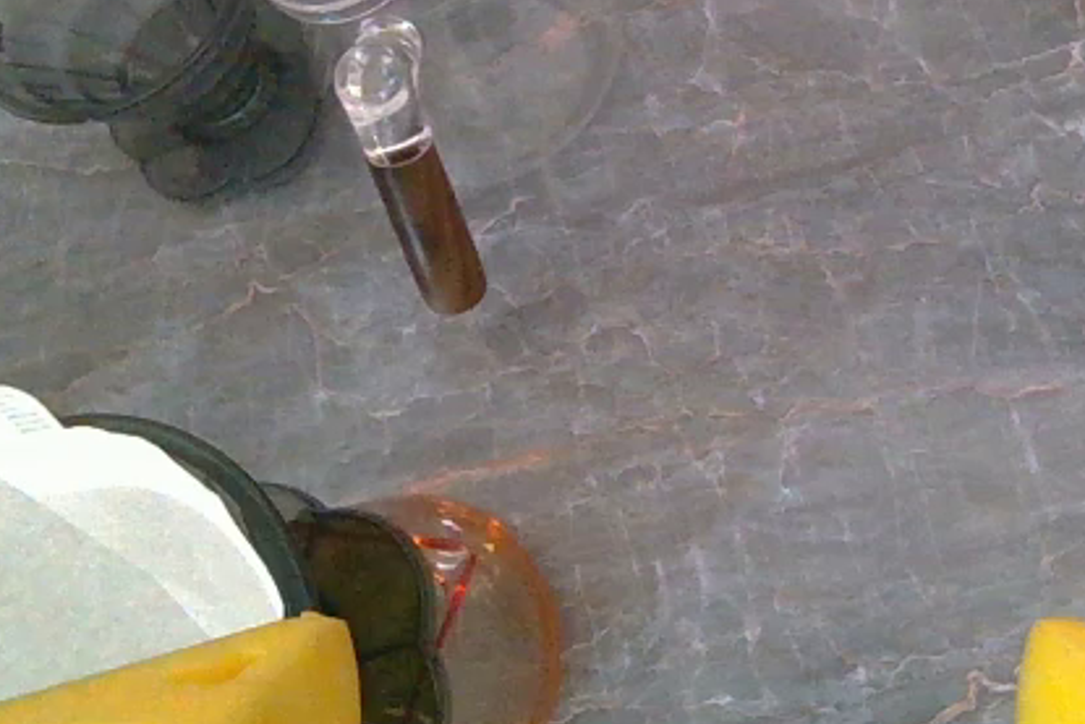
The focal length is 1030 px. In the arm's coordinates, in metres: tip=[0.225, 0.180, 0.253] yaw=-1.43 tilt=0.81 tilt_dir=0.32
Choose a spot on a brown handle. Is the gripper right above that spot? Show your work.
Brown handle: at (427, 215)
Where the gripper would land: (831, 652)
Offset right in the picture ≈ -0.112 m
Offset up in the picture ≈ 0.125 m
Picture right, in the arm's axes = (cos(yaw), sin(yaw)) = (cos(-1.43), sin(-1.43)) = (0.140, -0.990)
Picture up, in the arm's axes = (-sin(yaw), cos(yaw)) = (0.990, 0.140)
Move = offset right × picture right + offset up × picture up = -0.112 × (0.140, -0.990) + 0.125 × (0.990, 0.140) = (0.108, 0.128) m
New position = tip + move = (0.225, 0.180) + (0.108, 0.128) = (0.333, 0.308) m
Distance to move = √(0.108² + 0.128²) = 0.167 m
Lined up (within 0.02 m)? 0.167 ≥ 0.02, so no
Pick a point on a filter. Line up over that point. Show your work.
Filter: at (22, 542)
Where the gripper would land: (831, 652)
Offset right in the picture ≈ -0.147 m
Offset up in the picture ≈ 0.021 m
Picture right, in the arm's axes = (cos(yaw), sin(yaw)) = (cos(-1.43), sin(-1.43)) = (0.140, -0.990)
Picture up, in the arm's axes = (-sin(yaw), cos(yaw)) = (0.990, 0.140)
Move = offset right × picture right + offset up × picture up = -0.147 × (0.140, -0.990) + 0.021 × (0.990, 0.140) = (0.000, 0.148) m
New position = tip + move = (0.225, 0.180) + (0.000, 0.148) = (0.225, 0.328) m
Distance to move = √(0.000² + 0.148²) = 0.148 m
Lined up already (within 0.02 m)? 0.148 ≥ 0.02, so no
